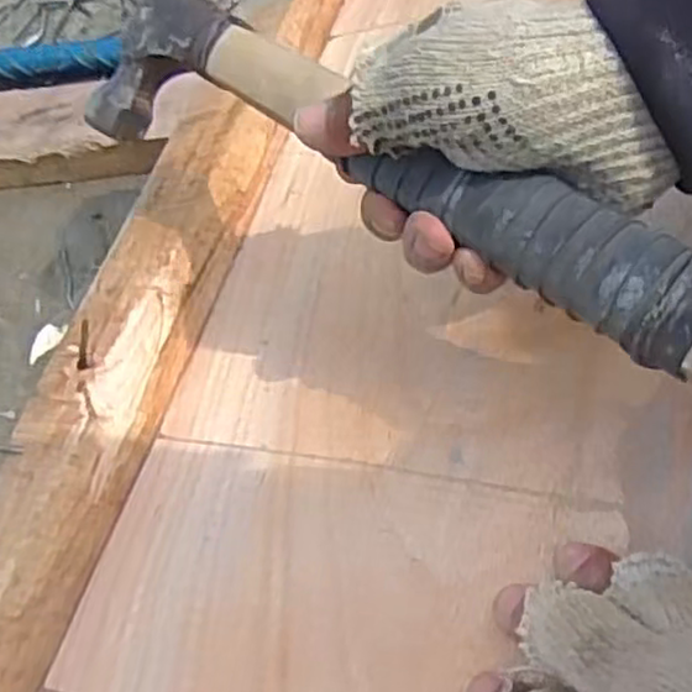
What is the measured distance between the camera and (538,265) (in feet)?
0.829

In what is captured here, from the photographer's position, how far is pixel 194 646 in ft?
1.210

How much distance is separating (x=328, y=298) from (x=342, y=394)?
64 mm

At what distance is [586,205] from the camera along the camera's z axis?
10.03 inches

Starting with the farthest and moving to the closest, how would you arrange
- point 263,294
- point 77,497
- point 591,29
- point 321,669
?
point 263,294, point 77,497, point 321,669, point 591,29

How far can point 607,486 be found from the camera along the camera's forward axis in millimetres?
286

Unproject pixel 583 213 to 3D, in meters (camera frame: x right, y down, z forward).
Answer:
(0.074, -0.041, 0.252)

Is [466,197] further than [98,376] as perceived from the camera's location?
No

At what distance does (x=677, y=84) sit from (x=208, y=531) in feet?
0.912

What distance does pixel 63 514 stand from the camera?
0.419 m

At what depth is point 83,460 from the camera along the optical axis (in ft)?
1.403

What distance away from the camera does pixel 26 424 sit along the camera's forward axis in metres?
0.457

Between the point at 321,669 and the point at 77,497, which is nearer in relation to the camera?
the point at 321,669

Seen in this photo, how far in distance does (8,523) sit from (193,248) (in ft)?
0.529

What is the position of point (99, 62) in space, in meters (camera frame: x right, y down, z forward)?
(-0.181, -0.215, 0.658)

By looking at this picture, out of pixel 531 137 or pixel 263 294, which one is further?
pixel 263 294

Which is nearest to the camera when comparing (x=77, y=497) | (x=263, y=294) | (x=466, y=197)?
(x=466, y=197)

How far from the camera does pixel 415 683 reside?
29.6 cm

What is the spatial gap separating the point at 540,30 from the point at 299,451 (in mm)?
218

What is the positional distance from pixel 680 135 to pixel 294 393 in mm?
226

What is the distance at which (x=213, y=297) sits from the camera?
0.483 meters

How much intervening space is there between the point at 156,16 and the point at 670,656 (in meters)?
0.343

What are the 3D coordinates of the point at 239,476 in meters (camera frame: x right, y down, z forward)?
(-0.047, 0.059, 0.405)
